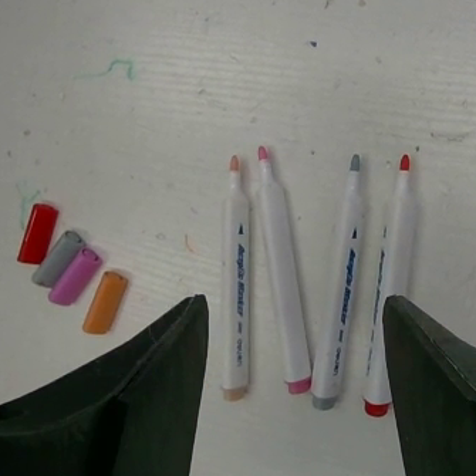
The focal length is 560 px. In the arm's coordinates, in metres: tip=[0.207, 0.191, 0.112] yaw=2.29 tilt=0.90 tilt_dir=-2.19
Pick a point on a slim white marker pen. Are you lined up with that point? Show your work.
Slim white marker pen: pixel (334, 337)
Spot straight below the gripper: (361, 256)
Offset right in the image ≈ -0.013 m
Offset up in the image ≈ -0.036 m
Image right, in the arm's axes = (cos(yaw), sin(yaw)) = (cos(2.29), sin(2.29)) = (-0.659, 0.752)
Image up, in the arm's axes = (-sin(yaw), cos(yaw)) = (-0.752, -0.659)
Move = offset right · image right + offset up · image up = -0.013 · (-0.659, 0.752) + (-0.036) · (-0.752, -0.659) = (0.036, 0.014) m
Goal = tip + move = (0.207, 0.191) + (0.036, 0.014) = (0.243, 0.205) m
Length of the move = √(0.036² + 0.014²) = 0.039 m
Lined up (within 0.02 m)? 0.039 ≥ 0.02, so no
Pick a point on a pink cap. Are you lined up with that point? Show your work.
Pink cap: pixel (81, 270)
Spot straight below the gripper: (361, 256)
Offset right in the image ≈ -0.140 m
Offset up in the image ≈ -0.009 m
Image right, in the arm's axes = (cos(yaw), sin(yaw)) = (cos(2.29), sin(2.29)) = (-0.659, 0.752)
Image up, in the arm's axes = (-sin(yaw), cos(yaw)) = (-0.752, -0.659)
Move = offset right · image right + offset up · image up = -0.140 · (-0.659, 0.752) + (-0.009) · (-0.752, -0.659) = (0.099, -0.099) m
Goal = tip + move = (0.207, 0.191) + (0.099, -0.099) = (0.306, 0.092) m
Length of the move = √(0.099² + (-0.099)²) = 0.140 m
Lined up (within 0.02 m)? 0.140 ≥ 0.02, so no
